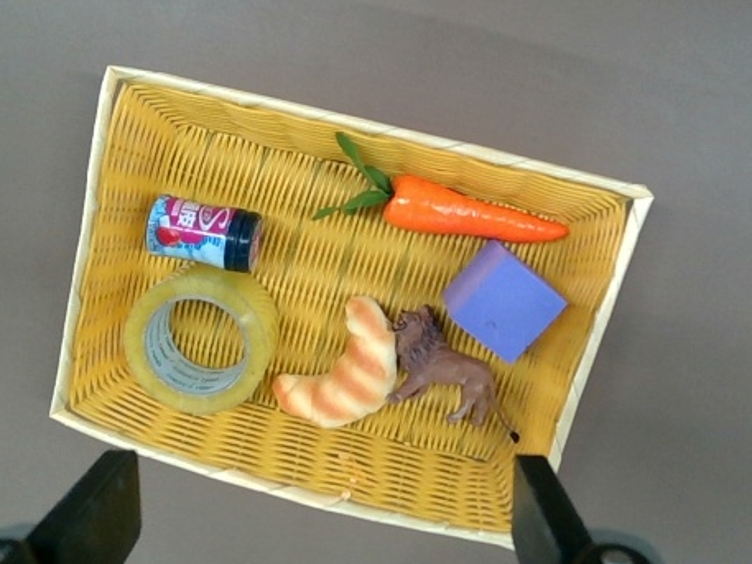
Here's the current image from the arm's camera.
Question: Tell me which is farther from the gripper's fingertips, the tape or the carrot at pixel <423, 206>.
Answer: tape

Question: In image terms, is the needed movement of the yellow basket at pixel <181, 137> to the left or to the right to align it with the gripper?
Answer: right

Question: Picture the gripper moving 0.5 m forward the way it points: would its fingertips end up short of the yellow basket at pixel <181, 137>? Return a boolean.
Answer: False

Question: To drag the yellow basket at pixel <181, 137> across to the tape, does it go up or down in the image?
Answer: down

